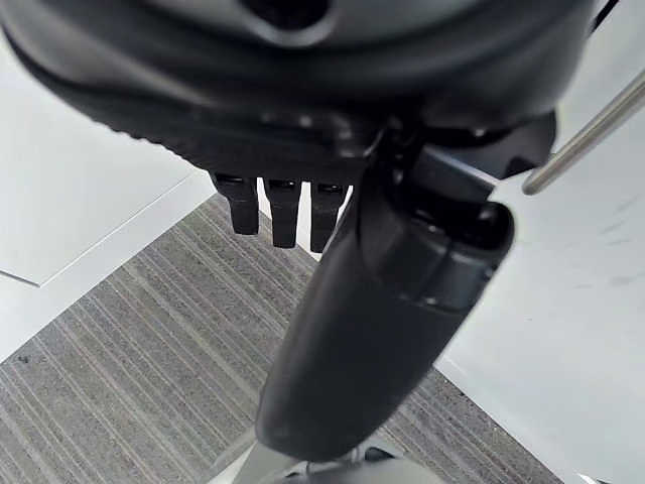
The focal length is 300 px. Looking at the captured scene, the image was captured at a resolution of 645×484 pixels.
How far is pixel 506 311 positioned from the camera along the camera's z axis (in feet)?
0.983

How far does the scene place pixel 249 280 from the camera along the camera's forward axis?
0.731 m

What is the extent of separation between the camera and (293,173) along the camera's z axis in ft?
0.243

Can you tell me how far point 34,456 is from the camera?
56.2 cm

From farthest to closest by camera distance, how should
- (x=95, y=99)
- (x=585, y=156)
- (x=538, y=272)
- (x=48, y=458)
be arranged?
(x=48, y=458) > (x=538, y=272) > (x=585, y=156) > (x=95, y=99)

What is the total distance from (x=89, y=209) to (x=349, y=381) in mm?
654

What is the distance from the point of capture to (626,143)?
124mm

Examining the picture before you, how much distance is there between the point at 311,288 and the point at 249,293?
0.683 meters

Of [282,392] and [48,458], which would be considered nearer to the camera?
[282,392]

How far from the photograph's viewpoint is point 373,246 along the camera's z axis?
58 millimetres

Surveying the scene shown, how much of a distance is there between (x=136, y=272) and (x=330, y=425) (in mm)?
786

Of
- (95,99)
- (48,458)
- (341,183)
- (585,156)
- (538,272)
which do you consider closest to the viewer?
(95,99)

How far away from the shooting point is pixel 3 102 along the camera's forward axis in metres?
0.351

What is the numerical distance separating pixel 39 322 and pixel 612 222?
903 millimetres

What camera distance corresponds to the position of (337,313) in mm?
65

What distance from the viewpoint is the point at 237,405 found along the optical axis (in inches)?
24.84

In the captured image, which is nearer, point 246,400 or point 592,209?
point 592,209

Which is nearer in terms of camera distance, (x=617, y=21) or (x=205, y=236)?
(x=617, y=21)

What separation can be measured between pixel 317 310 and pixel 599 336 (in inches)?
10.41

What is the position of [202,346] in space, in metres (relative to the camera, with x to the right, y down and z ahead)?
(-0.292, 0.202, 0.667)

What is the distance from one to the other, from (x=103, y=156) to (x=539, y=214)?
605mm

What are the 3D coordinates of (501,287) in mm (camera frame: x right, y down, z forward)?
(148, 31, 274)

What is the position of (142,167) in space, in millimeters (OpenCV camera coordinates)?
(-360, -159, 571)
